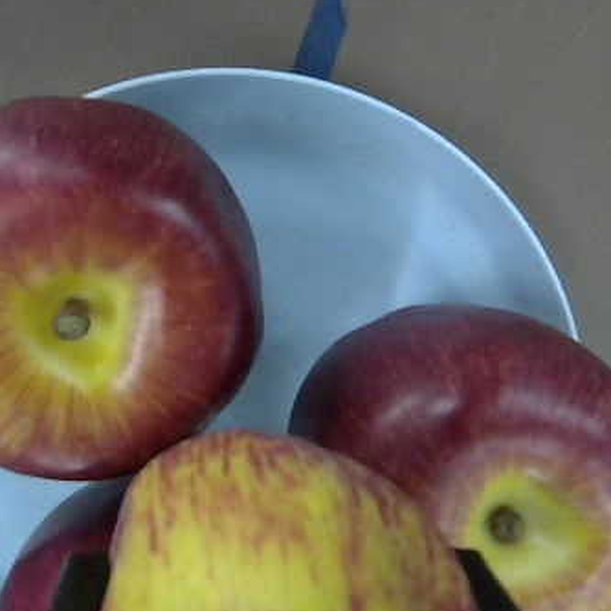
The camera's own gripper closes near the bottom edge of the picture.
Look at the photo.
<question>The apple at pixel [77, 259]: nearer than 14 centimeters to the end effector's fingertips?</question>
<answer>yes</answer>
